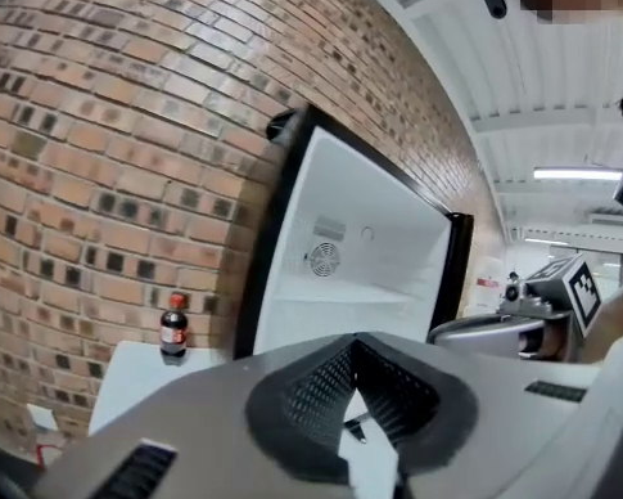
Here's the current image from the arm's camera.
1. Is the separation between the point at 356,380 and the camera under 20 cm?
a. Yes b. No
a
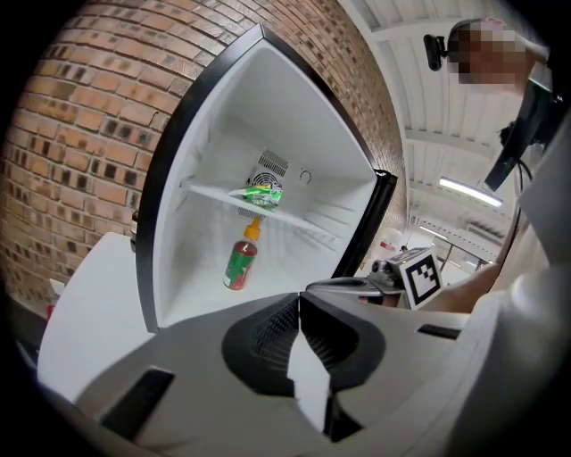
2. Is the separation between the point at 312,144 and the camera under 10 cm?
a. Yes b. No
b
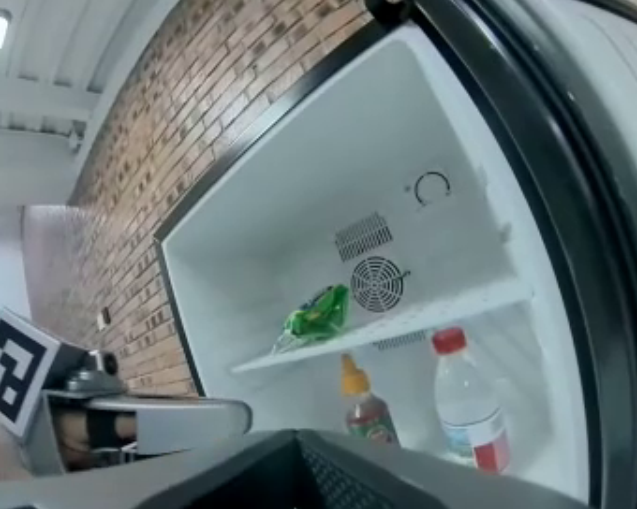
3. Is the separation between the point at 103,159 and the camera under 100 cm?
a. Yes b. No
b
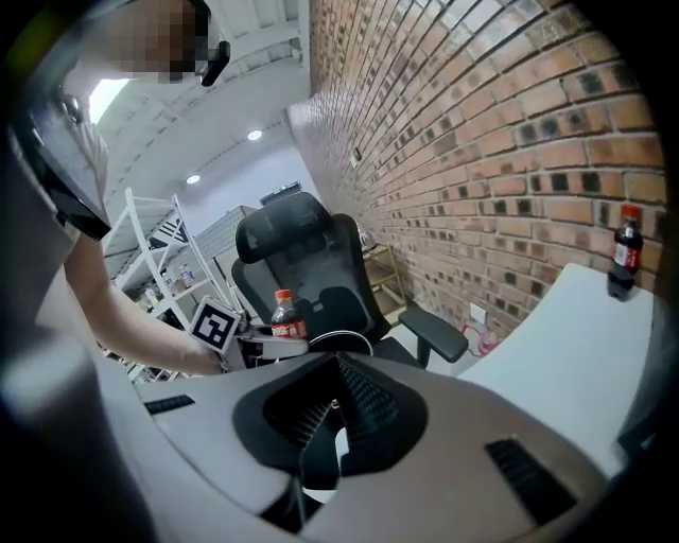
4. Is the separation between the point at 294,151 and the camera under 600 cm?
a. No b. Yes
b
